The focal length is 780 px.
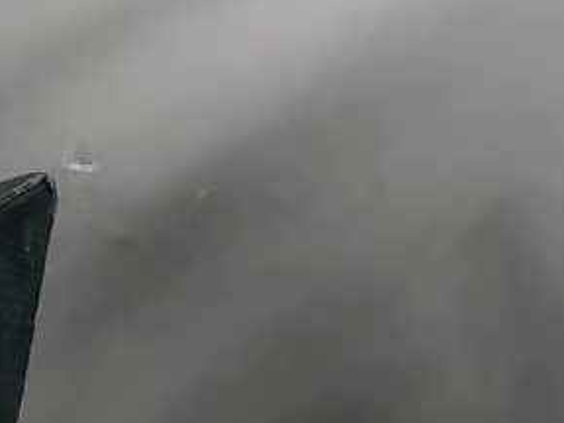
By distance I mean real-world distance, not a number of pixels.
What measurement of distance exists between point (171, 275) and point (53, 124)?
0.196ft

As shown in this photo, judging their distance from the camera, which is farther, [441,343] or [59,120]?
[59,120]

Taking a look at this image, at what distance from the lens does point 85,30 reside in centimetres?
21.0

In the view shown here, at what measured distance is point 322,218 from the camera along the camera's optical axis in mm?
156

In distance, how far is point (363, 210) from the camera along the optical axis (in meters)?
0.156

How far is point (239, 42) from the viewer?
0.649ft

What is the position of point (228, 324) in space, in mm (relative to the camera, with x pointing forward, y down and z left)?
(140, 20, 10)

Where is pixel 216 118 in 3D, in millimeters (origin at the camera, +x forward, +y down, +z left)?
(179, -22, 15)

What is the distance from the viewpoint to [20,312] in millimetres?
88

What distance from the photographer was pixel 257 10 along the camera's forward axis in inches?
8.13

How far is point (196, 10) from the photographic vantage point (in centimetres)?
21.0

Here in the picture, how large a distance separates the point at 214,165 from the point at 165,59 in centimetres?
4.3

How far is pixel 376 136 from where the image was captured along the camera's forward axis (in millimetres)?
169

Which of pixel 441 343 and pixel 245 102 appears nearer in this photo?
pixel 441 343

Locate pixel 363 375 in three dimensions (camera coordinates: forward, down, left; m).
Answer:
(0.129, 0.026, -0.013)

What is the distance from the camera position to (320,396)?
127 millimetres

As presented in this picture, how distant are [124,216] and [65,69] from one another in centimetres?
5.9

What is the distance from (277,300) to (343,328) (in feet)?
0.045

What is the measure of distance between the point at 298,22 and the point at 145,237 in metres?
0.077
